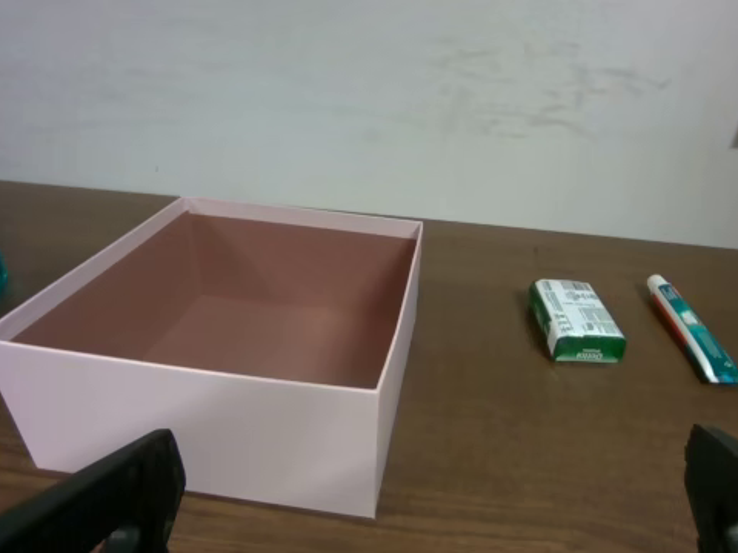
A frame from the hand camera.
The distance from the fingertips to the teal Colgate toothpaste tube near (714, 363) is 379mm.
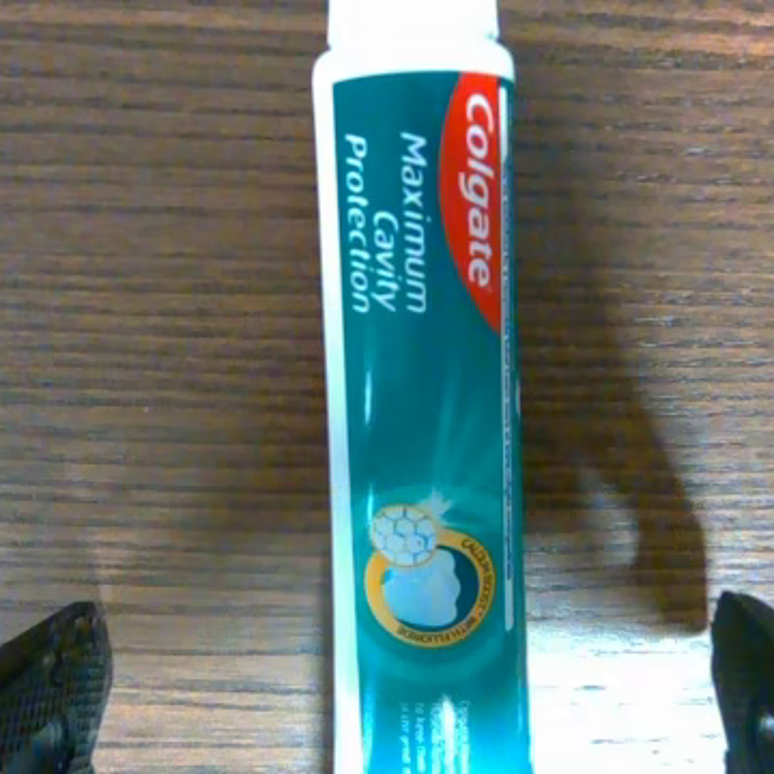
The distance from the fingertips to the teal Colgate toothpaste tube near (413, 67) is 71mm.
